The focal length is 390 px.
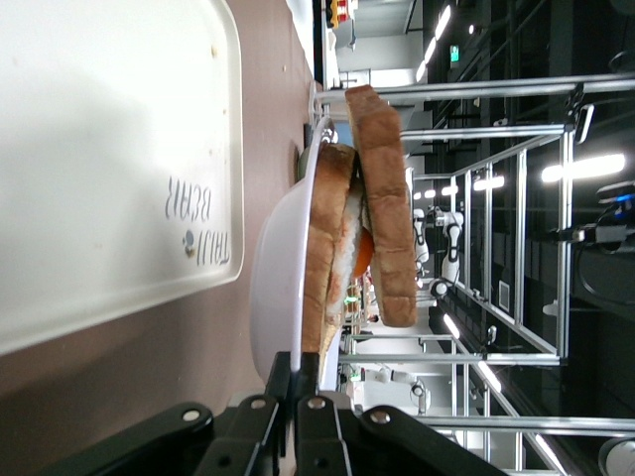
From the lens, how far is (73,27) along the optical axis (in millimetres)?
181

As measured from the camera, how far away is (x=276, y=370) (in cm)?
14.3

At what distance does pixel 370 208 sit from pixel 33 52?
0.156 m

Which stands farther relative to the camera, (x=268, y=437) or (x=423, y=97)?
(x=423, y=97)

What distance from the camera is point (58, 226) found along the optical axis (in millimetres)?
169

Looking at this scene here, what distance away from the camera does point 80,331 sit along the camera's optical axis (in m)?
0.184

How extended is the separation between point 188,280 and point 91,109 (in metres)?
0.143

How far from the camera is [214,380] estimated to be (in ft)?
1.143

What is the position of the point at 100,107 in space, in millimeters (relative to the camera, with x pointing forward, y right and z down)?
(198, -114, -70)

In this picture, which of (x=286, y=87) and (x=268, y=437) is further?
(x=286, y=87)

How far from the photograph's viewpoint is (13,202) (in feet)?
0.482

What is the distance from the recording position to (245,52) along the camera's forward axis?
0.473 m

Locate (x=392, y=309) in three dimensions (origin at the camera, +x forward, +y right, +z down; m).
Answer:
(0.173, 0.032, 0.030)

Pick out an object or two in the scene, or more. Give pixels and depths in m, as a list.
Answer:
- pale round plate (278,297): 0.171 m

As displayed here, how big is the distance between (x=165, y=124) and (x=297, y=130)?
24.73 inches

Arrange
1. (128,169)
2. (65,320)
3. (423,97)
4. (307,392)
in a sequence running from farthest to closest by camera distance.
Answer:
(423,97)
(128,169)
(65,320)
(307,392)

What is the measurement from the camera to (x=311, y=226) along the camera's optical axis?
0.174m

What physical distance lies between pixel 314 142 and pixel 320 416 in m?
0.126
